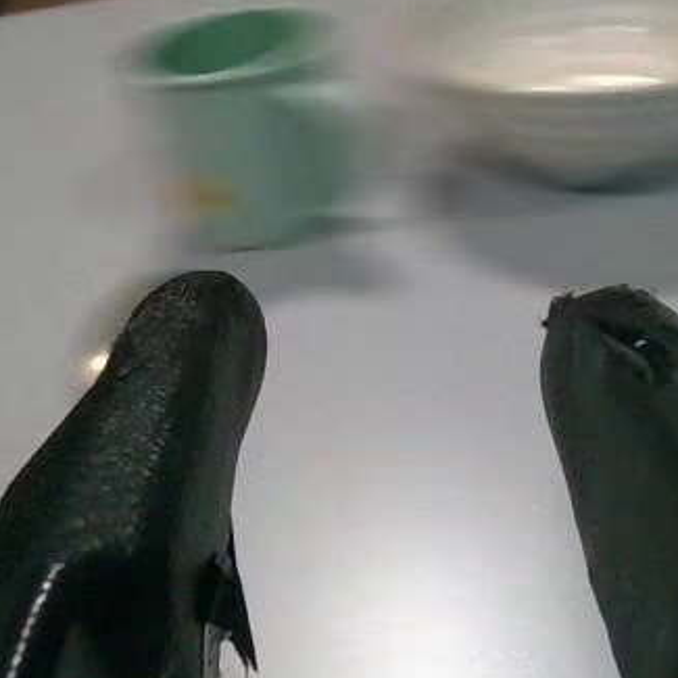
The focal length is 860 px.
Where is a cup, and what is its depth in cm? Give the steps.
Position in the image: (255, 113)
Edges: (174, 149), (348, 98)
Apparent size = √((348 - 174)² + (149 - 98)²) = 181 px
Physical size ≈ 6.8 cm
Distance = focal length × physical size / apparent size = 860 × 6.8 / 181 = 32.3 cm
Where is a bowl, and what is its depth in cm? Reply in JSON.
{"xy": [589, 67], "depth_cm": 39.9}
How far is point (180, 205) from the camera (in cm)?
34.6
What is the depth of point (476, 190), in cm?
36.5
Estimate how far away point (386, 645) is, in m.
0.204
